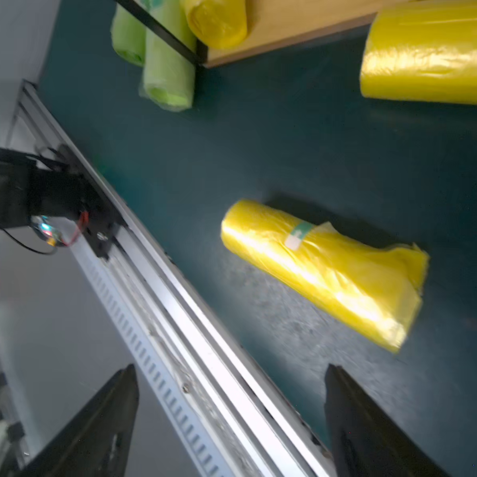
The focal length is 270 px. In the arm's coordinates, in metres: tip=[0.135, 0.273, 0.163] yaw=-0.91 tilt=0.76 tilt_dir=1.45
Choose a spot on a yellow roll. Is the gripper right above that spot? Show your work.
Yellow roll: at (361, 282)
Going straight down, the gripper lands at: (328, 308)
Offset right in the picture ≈ 0.031 m
Offset up in the picture ≈ 0.027 m
Picture right, in the arm's axes = (cos(yaw), sin(yaw)) = (cos(-0.91), sin(-0.91)) = (0.614, -0.790)
Picture up, in the arm's axes = (-sin(yaw), cos(yaw)) = (0.790, 0.614)
Move = offset right × picture right + offset up × picture up = 0.031 × (0.614, -0.790) + 0.027 × (0.790, 0.614) = (0.040, -0.008) m
Goal = tip + move = (0.135, 0.273) + (0.040, -0.008) = (0.175, 0.265) m
Distance to move = √(0.040² + (-0.008)²) = 0.041 m
Lined up (within 0.02 m)? 0.041 ≥ 0.02, so no
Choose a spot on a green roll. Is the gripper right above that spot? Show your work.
Green roll: at (168, 70)
Going straight down, the gripper lands at: (328, 308)
Offset right in the picture ≈ -0.146 m
Offset up in the picture ≈ 0.215 m
Picture right, in the arm's axes = (cos(yaw), sin(yaw)) = (cos(-0.91), sin(-0.91)) = (0.614, -0.790)
Picture up, in the arm's axes = (-sin(yaw), cos(yaw)) = (0.790, 0.614)
Move = offset right × picture right + offset up × picture up = -0.146 × (0.614, -0.790) + 0.215 × (0.790, 0.614) = (0.080, 0.247) m
Goal = tip + move = (0.135, 0.273) + (0.080, 0.247) = (0.215, 0.520) m
Distance to move = √(0.080² + 0.247²) = 0.260 m
Lined up (within 0.02 m)? 0.260 ≥ 0.02, so no
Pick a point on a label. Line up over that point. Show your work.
Label: at (295, 237)
Going straight down, the gripper lands at: (328, 308)
Offset right in the picture ≈ -0.012 m
Offset up in the picture ≈ 0.053 m
Picture right, in the arm's axes = (cos(yaw), sin(yaw)) = (cos(-0.91), sin(-0.91)) = (0.614, -0.790)
Picture up, in the arm's axes = (-sin(yaw), cos(yaw)) = (0.790, 0.614)
Move = offset right × picture right + offset up × picture up = -0.012 × (0.614, -0.790) + 0.053 × (0.790, 0.614) = (0.035, 0.042) m
Goal = tip + move = (0.135, 0.273) + (0.035, 0.042) = (0.170, 0.315) m
Distance to move = √(0.035² + 0.042²) = 0.055 m
Already lined up (within 0.02 m)? 0.055 ≥ 0.02, so no
